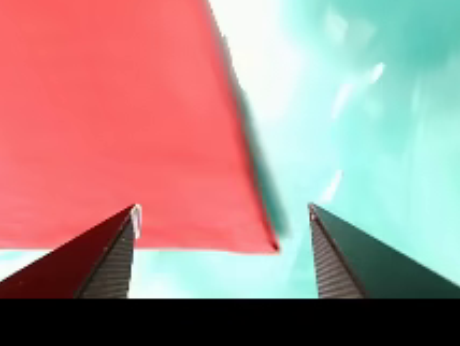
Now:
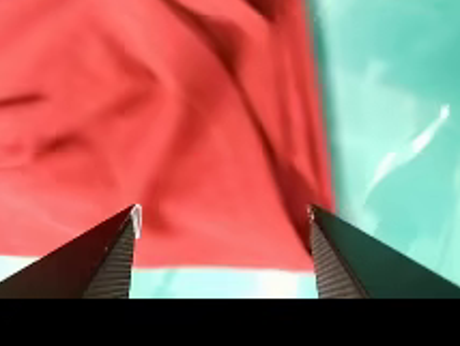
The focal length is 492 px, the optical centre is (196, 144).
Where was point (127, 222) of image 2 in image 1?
on the gripper
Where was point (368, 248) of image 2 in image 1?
on the gripper
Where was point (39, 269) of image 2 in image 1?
on the gripper
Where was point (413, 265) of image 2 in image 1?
on the gripper
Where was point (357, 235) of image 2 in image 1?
on the gripper
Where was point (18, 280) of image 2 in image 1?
on the gripper
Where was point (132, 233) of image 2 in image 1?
on the gripper
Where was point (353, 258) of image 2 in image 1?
on the gripper
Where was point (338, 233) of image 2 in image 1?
on the gripper
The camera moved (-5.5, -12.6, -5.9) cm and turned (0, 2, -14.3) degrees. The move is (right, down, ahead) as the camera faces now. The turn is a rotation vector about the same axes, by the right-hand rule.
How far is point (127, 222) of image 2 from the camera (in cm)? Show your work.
Match in image 1: it moves with the camera, so can't triangulate
Depth by eye ≈ 15.3 cm
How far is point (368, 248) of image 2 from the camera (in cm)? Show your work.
Match in image 1: it moves with the camera, so can't triangulate
Depth by eye ≈ 13.2 cm
